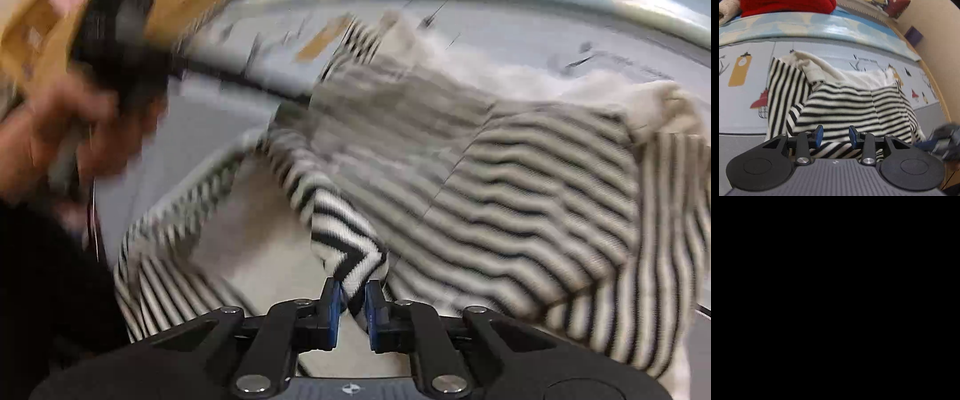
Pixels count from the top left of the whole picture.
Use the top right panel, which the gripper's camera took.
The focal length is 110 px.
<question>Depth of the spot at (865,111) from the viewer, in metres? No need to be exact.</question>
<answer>0.26 m from the camera.</answer>
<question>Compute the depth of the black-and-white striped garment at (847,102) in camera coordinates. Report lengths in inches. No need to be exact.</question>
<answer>9 in, roughly.</answer>
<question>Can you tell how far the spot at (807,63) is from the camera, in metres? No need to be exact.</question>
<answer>Its depth is about 0.24 m.</answer>
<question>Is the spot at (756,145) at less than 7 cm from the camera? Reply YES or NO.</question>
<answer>NO.</answer>
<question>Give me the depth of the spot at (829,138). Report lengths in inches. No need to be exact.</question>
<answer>Its depth is about 8 in.</answer>
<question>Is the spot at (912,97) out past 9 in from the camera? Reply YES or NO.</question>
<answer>YES.</answer>
